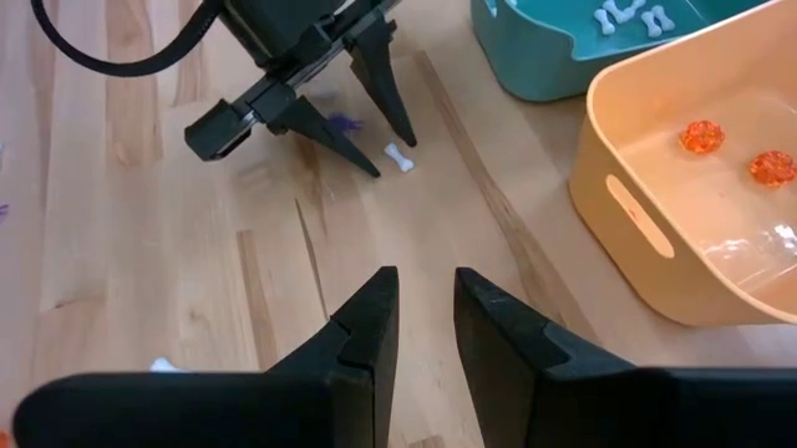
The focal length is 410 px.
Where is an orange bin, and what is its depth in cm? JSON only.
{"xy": [726, 235], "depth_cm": 24.4}
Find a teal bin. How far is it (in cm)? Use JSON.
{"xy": [549, 50], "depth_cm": 24.2}
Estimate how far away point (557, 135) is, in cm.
28.7
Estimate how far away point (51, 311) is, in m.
0.255
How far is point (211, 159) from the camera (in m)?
0.235
